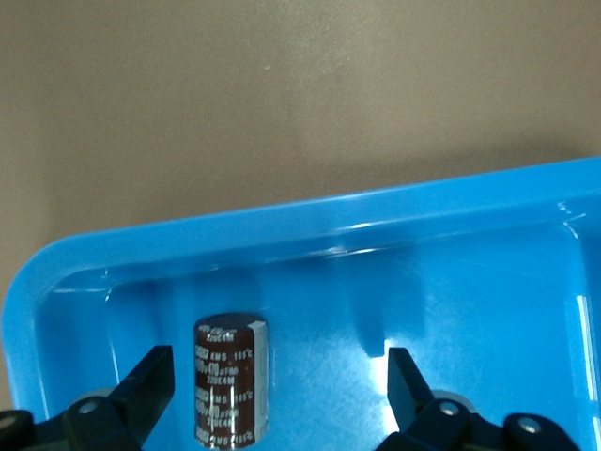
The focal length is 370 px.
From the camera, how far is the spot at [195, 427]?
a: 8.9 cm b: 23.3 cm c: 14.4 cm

c: 14.4 cm

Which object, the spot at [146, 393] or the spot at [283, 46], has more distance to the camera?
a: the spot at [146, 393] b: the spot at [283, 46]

b: the spot at [283, 46]

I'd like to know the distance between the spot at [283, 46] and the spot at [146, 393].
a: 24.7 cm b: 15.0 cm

b: 15.0 cm

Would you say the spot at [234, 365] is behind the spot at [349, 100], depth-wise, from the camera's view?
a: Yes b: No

b: No

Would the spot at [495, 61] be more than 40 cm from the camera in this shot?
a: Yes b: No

b: No

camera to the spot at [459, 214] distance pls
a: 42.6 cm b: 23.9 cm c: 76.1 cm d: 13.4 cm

d: 13.4 cm

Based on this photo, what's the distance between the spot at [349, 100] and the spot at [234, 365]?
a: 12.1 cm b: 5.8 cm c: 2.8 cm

a: 12.1 cm

